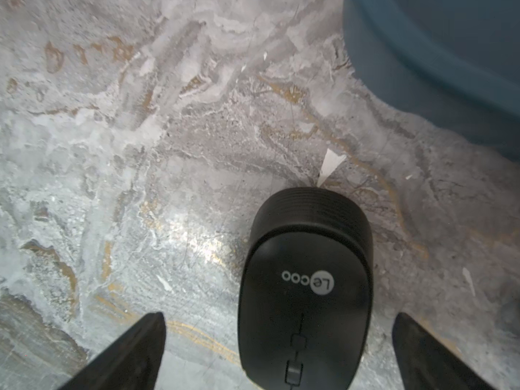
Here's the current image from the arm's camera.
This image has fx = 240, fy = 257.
the matt black mouse relative to gripper: Right 1.0 cm / up 0.9 cm / forward 0.6 cm
